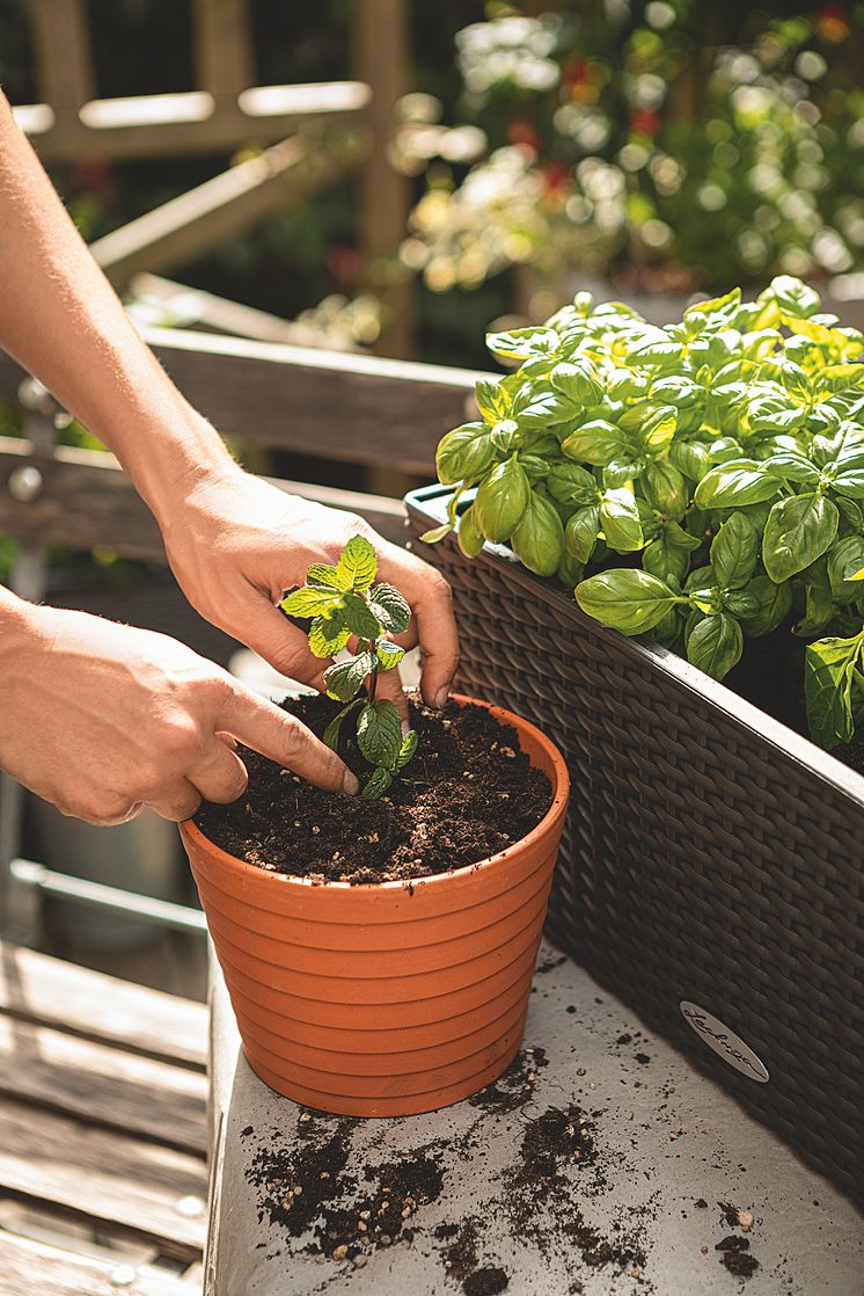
### In the real world, how wide is the wooden plank at column 187, row 121 (mm)? Return JSON.
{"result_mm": 86}

### Edge to edge, how wide is the young plant in pot at column 383, row 880 (mm)? Return JSON.
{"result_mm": 173}

### To pick up the orange plastic pot at column 386, row 966, how wide is it across (mm)? Return JSON.
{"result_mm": 157}

### Depth estimate for the wooden plank at column 187, row 121, please. (Unit: mm) Return JSON.
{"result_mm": 2713}

